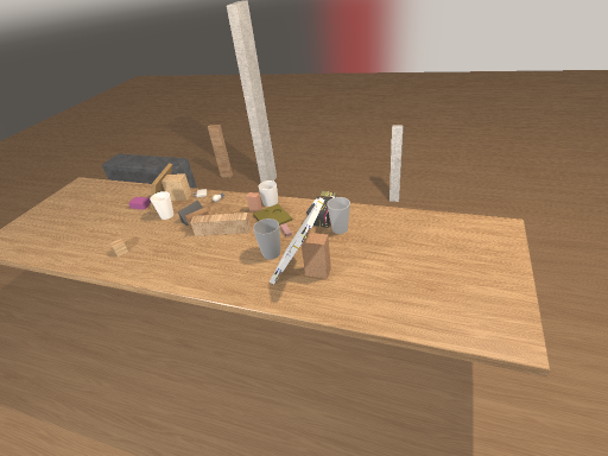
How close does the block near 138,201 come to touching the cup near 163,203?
Approx. 3.7 inches.

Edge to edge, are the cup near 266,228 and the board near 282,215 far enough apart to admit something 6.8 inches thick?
No.

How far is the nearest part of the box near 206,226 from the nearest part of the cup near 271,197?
Approx. 5.0 inches.

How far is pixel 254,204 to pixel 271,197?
Approx. 2.7 inches.

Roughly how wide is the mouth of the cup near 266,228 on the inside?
Approx. 3.0 inches.

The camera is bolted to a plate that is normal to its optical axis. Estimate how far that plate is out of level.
Approx. 53 deg.

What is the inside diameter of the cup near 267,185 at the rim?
Approx. 2.5 inches.

